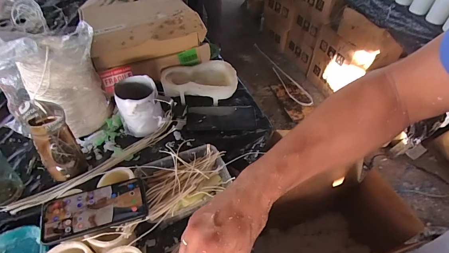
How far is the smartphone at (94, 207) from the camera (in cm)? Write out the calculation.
Edge pixels: (40, 225), (145, 195)
True span across the view ≈ 17.6 cm
Apparent span = √((145 − 40)² + (225 − 195)²) = 109 px
Focal length ≈ 290 px
Depth = focal length × true span / apparent span = 290 × 17.6 / 109 = 46.8 cm
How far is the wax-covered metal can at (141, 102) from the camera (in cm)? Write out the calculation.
Edge pixels: (129, 77), (148, 135)
True span across the view ≈ 12.9 cm
Apparent span = √((148 − 129)² + (135 − 77)²) = 61 px
Depth = focal length × true span / apparent span = 290 × 12.9 / 61 = 61.3 cm
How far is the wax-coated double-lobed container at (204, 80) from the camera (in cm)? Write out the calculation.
Edge pixels: (163, 91), (237, 78)
True span across the view ≈ 18.9 cm
Apparent span = √((237 − 163)² + (91 − 78)²) = 75 px
Depth = focal length × true span / apparent span = 290 × 18.9 / 75 = 73.1 cm
